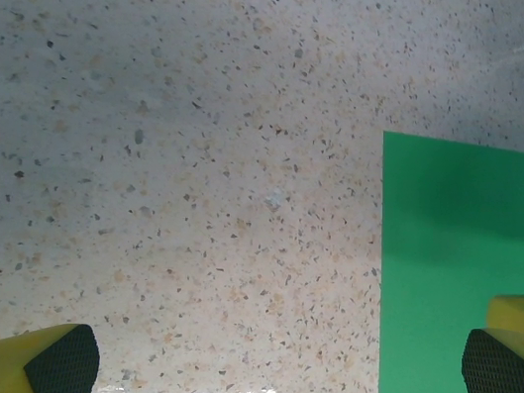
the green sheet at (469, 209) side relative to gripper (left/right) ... Right.
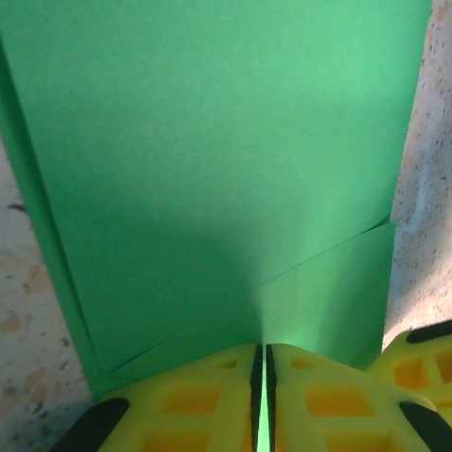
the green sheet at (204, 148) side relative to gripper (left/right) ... Left.
